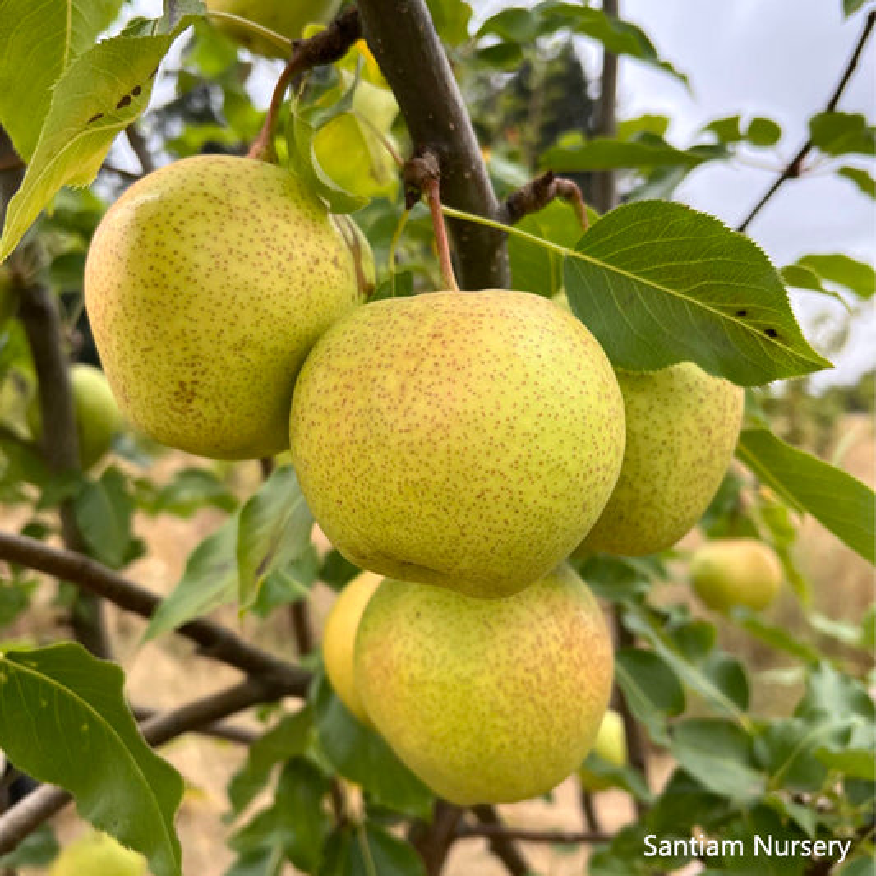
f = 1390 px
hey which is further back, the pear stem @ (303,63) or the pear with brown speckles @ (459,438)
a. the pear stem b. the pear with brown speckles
a.
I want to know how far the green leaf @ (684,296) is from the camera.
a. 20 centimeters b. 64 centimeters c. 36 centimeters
c.
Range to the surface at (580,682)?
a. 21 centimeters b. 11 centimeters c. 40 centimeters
c.
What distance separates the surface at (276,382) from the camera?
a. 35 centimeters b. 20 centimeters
a.
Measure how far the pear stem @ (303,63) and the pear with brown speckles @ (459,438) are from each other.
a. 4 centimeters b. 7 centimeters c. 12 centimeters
c.
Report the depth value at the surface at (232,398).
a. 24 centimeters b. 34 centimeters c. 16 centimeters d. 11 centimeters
b.
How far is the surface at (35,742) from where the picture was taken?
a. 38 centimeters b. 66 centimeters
a.
